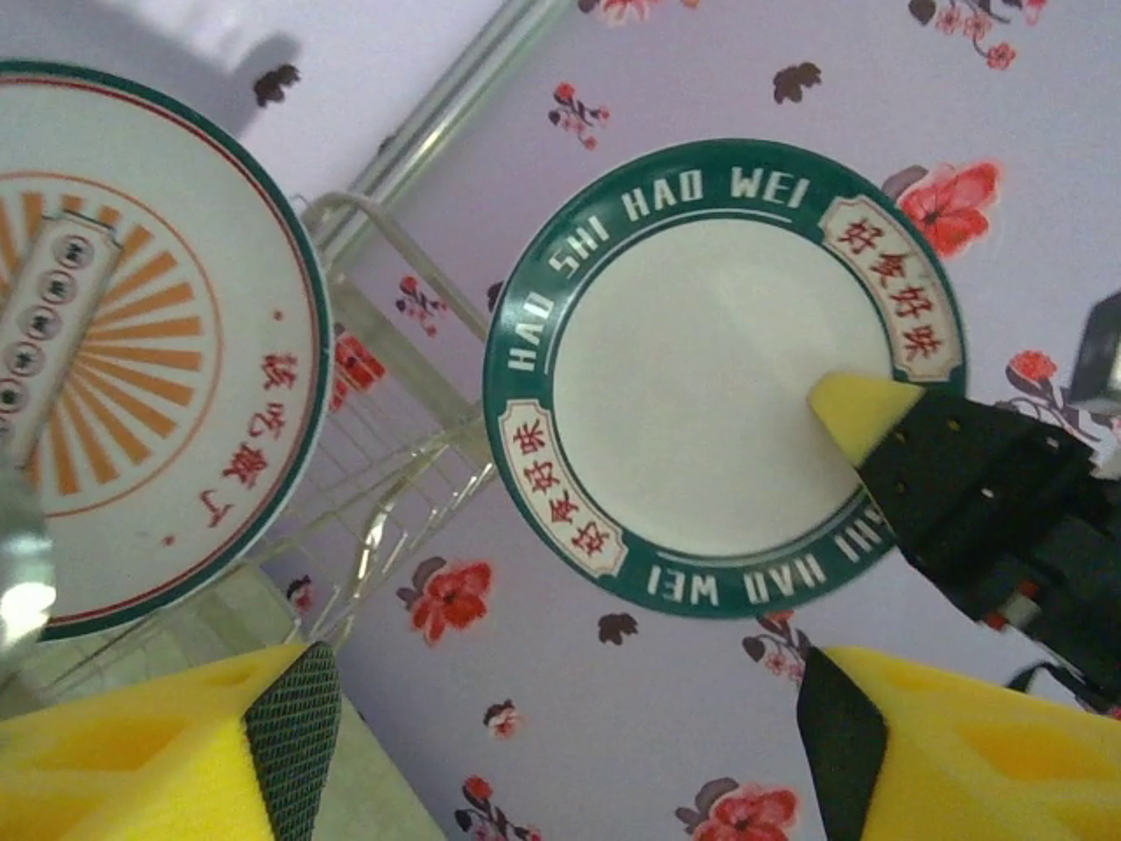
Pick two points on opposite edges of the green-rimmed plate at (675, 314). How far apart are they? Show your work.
Real size ≈ 17.8 cm
Edges: (616, 592), (820, 156)
Size in pixels = √((820 - 616)² + (592 - 156)²) = 481 px
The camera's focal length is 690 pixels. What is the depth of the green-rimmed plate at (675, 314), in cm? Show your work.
Distance = focal length × real size / size in pixels = 690 × 17.8 / 481 = 25.5 cm
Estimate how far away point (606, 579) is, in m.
0.267
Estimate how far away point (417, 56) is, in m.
0.622
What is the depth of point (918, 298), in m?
0.254
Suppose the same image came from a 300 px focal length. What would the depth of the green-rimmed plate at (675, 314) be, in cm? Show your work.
Distance = focal length × real size / size in pixels = 300 × 17.8 / 481 = 11.1 cm
